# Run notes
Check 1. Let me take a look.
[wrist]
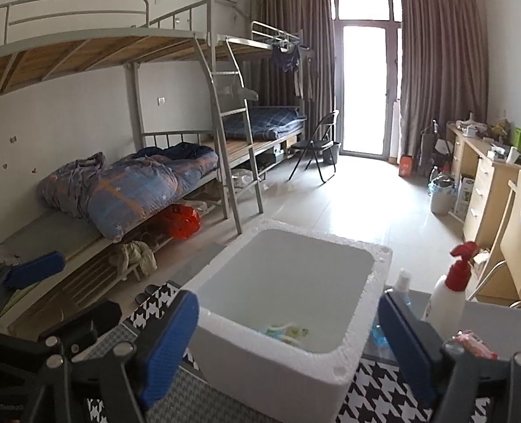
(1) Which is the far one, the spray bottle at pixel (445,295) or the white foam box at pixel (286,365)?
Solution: The spray bottle is deeper.
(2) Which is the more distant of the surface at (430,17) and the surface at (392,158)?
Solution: Farther: the surface at (392,158)
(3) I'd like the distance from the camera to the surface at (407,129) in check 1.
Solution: Roughly 3.01 m.
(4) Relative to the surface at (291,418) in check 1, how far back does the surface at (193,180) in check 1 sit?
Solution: By about 1.53 m.
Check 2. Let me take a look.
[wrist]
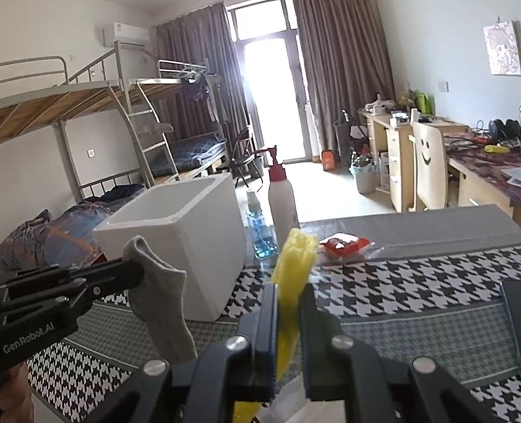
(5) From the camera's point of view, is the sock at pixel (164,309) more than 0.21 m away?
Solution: no
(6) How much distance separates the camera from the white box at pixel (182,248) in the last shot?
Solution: That's 0.30 m.
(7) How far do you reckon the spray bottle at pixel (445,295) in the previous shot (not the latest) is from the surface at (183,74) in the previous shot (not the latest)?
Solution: My estimate is 3.21 m.
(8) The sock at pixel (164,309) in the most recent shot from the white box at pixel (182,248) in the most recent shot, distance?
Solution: About 0.14 m, straight-line.
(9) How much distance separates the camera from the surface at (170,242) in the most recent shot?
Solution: The depth is 0.30 m.
